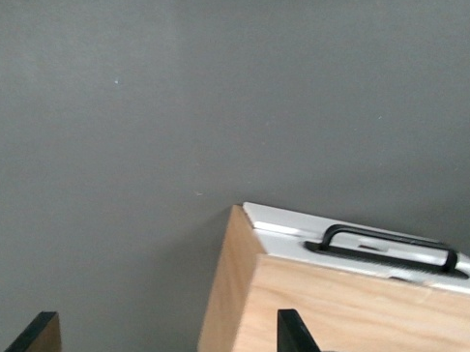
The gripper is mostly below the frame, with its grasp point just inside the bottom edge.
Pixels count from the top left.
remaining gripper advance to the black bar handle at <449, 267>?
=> 11.4in
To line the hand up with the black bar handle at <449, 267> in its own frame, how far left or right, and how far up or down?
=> right by 12.8in, then down by 2.1in
